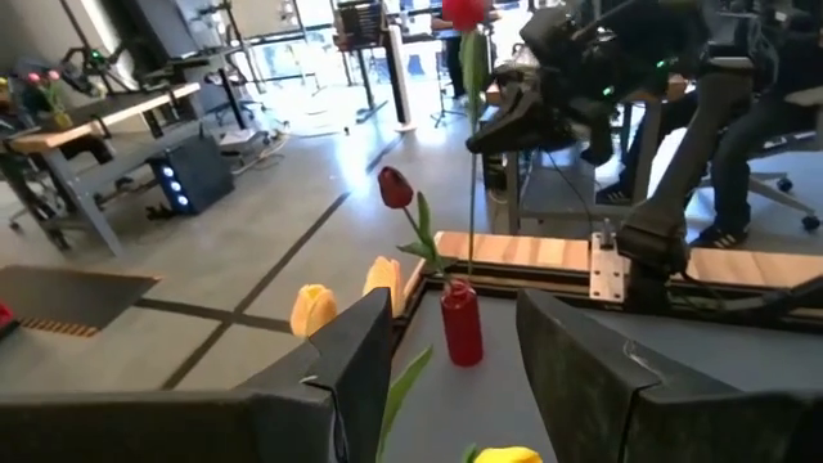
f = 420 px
The lateral offset of the leaf near (406, 378) from the gripper fingertips is 2 cm left.
The lateral offset of the red tulip near (395, 188) from the gripper fingertips is 3 cm left.
The remaining forward travel before the fingers are even with the red tulip near (395, 188) is 32 cm.
In the end effector frame, the vertical misalignment between the approach axis and the leaf near (406, 378) is 16 cm down.
